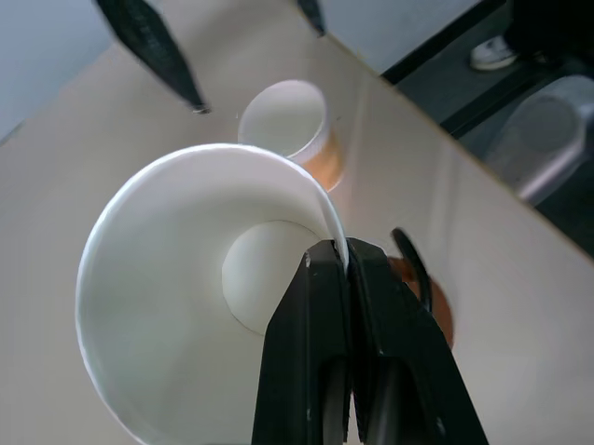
**How much more distant than the spot at pixel (255, 324) is the spot at pixel (566, 44), in meters?**
0.732m

**How much more distant than the spot at pixel (335, 224) is the spot at pixel (456, 189), in meters?**
0.212m

**How much more distant than the spot at pixel (506, 194) is the spot at pixel (501, 152), in meters?**
0.176m

**how far between the spot at pixel (566, 44) and the spot at pixel (506, 194)
Report lengths in meters.**
0.878m

**Is the spot at pixel (571, 134) less than 0.8m away from where the picture was taken?**
yes

**Checking: how far is the spot at pixel (255, 324) from the spot at pixel (501, 152), in meters?**
0.436m

